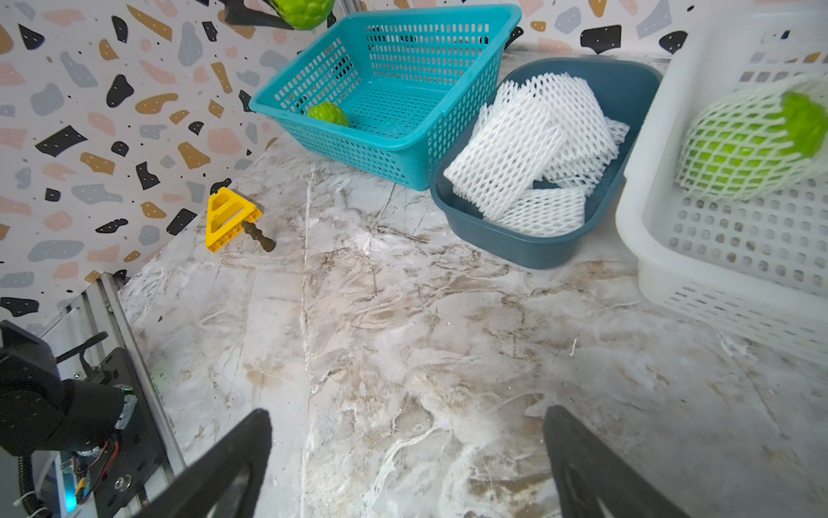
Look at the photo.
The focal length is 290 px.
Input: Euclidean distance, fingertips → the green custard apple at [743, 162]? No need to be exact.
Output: About 0.31m
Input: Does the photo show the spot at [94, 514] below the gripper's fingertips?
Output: Yes
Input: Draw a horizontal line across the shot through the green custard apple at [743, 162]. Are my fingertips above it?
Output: No
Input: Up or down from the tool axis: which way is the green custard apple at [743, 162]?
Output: Up
